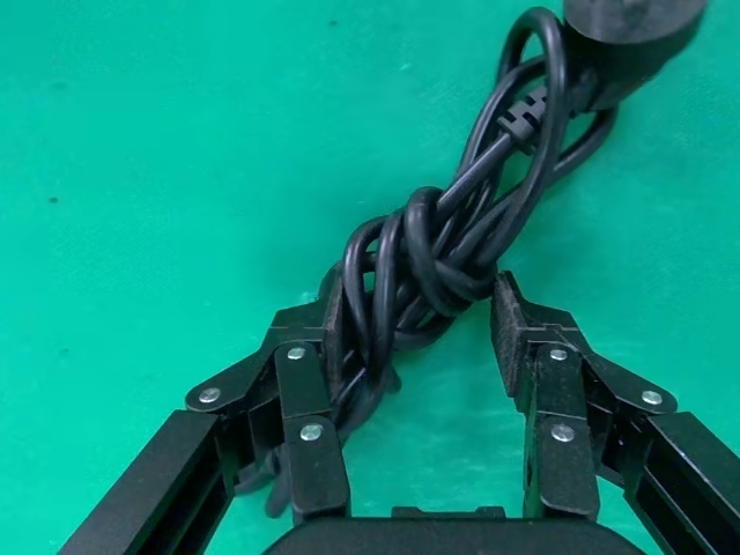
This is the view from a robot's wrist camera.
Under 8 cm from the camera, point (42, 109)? Nope
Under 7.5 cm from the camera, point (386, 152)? Nope
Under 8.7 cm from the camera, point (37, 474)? Nope
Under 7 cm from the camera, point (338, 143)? Nope
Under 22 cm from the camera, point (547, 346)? Yep
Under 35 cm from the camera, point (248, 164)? Yep
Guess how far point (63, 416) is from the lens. Roughly 18.7 cm.
